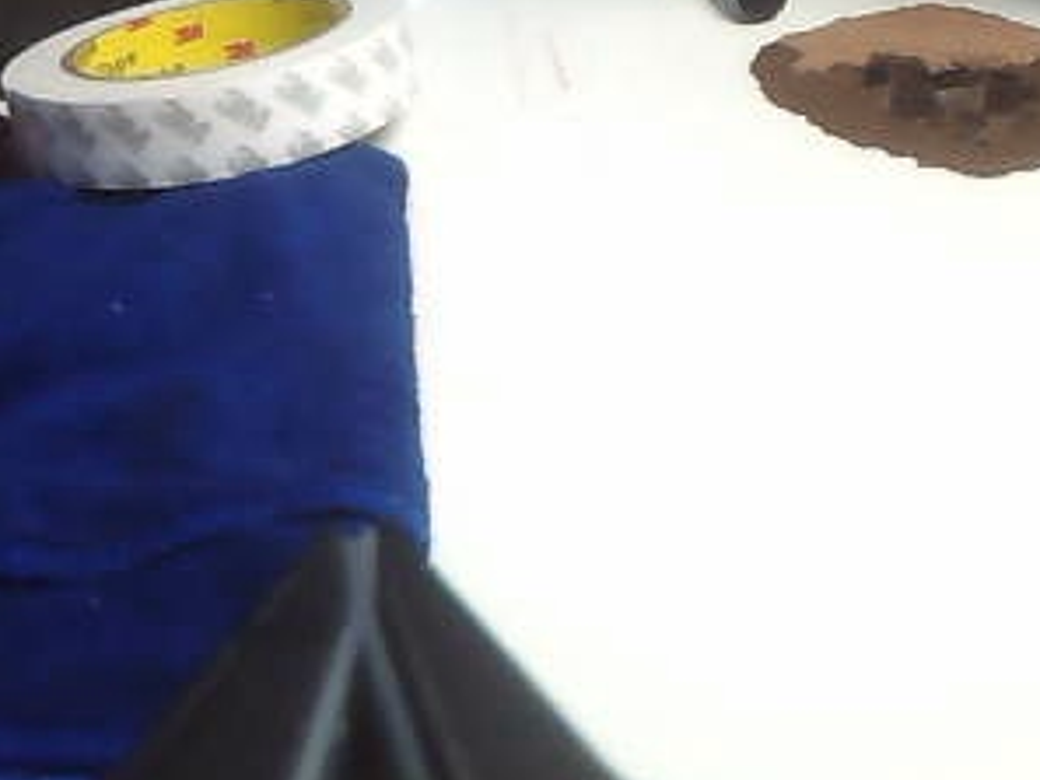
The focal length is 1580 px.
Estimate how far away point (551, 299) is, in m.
0.39
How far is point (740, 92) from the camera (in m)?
0.45
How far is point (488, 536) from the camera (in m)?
0.33
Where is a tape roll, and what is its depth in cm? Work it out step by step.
Position in the image: (194, 89)
Endpoints: (15, 123), (406, 45)
Apparent size = √((406 − 15)² + (123 − 45)²) = 399 px
Physical size ≈ 10.9 cm
Depth = focal length × physical size / apparent size = 1580 × 10.9 / 399 = 43.2 cm
